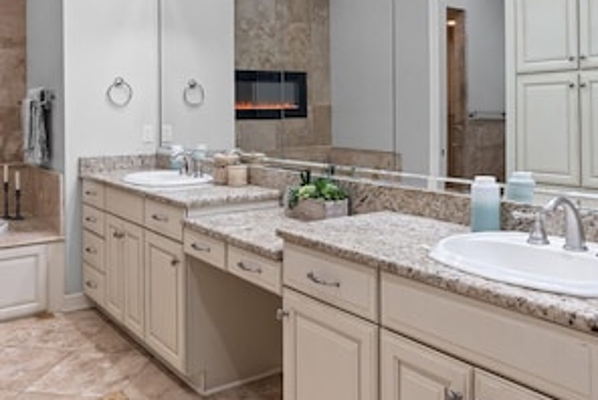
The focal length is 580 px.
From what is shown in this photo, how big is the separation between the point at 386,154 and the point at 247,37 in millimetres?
1213

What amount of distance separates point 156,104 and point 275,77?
125 cm

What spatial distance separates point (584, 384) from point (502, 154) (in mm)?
922

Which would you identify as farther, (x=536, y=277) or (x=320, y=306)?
(x=320, y=306)

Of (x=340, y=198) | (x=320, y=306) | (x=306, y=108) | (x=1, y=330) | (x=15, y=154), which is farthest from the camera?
(x=15, y=154)

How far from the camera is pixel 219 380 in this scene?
9.13 feet

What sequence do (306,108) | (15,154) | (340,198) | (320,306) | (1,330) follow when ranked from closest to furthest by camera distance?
1. (320,306)
2. (340,198)
3. (306,108)
4. (1,330)
5. (15,154)

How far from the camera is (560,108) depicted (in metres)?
1.76

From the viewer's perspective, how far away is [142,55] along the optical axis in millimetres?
3779

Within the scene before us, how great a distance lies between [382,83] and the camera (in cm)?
243

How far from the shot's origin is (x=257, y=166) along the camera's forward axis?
3146 mm

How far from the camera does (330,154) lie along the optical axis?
2.69 metres

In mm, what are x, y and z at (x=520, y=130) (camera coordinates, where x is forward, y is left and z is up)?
(1885, -719, 234)

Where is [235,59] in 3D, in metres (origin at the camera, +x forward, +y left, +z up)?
(3.26, 0.37, 0.82)

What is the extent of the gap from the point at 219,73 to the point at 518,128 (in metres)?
2.02

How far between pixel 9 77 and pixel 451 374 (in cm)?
410

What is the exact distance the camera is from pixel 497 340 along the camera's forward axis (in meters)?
1.32

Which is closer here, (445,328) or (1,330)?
(445,328)

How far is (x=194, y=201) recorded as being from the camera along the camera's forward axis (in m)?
2.56

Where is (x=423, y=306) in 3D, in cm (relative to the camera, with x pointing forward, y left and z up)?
(148, -30, -25)

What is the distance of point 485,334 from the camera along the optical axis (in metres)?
1.34

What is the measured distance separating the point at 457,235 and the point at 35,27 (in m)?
3.59

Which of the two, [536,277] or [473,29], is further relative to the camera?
[473,29]
